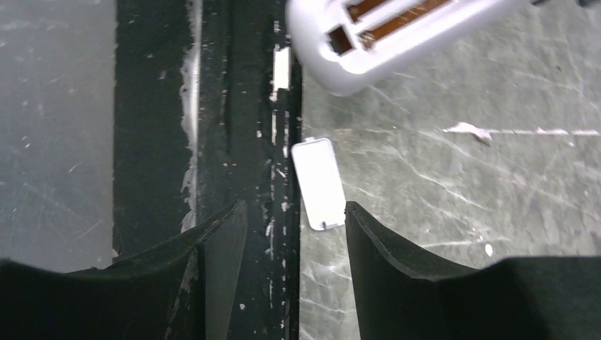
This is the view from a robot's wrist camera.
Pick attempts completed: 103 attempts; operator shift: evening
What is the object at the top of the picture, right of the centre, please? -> It is a white, rounded plastic object with an open compartment that looks brownish inside.
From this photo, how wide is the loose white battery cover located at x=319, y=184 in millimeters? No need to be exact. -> 29 mm
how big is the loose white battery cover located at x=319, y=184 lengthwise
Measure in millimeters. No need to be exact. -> 63 mm
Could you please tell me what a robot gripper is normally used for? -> Grasping and holding objects.
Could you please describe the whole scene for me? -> A black two-fingered gripper points down at a grey, speckled surface with a dark band running along it. A small white rectangular piece lies between the fingertips, and a larger white object with an open compartment is at the top. Many small pale specks are scattered across the view.
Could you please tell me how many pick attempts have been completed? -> 103 pick attempts have been completed.
